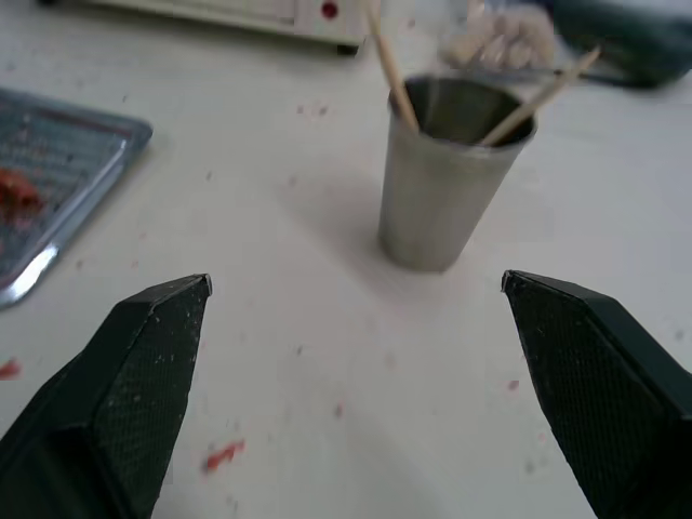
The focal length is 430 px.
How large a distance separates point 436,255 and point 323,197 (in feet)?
0.270

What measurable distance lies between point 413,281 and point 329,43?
0.978 feet

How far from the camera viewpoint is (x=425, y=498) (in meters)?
0.152

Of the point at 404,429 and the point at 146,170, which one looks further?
the point at 146,170

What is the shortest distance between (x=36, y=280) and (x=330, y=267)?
141 millimetres

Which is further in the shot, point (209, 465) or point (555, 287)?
point (209, 465)

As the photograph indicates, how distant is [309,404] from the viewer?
6.92 inches

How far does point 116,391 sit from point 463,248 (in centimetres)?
20.1

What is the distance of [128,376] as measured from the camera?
0.064 meters

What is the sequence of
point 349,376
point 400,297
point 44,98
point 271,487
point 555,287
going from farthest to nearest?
point 44,98
point 400,297
point 349,376
point 271,487
point 555,287

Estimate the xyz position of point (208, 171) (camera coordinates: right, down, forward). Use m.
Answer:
(-0.083, -0.054, 0.270)

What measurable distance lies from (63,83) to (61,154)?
10.4 centimetres

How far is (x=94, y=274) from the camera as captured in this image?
0.688 ft

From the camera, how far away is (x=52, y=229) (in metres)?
0.223

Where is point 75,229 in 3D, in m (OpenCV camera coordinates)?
(-0.138, -0.015, 0.223)

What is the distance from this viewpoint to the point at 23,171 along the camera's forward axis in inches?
9.89

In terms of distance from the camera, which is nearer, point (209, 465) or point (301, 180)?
point (209, 465)

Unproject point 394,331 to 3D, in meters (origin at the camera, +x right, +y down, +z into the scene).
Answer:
(0.025, 0.035, 0.203)

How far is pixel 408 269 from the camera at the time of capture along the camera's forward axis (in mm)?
230

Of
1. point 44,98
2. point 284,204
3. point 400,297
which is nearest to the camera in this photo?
point 400,297

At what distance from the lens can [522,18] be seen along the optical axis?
14.43 inches

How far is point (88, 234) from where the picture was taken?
22.7 cm

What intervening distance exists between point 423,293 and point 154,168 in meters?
0.182
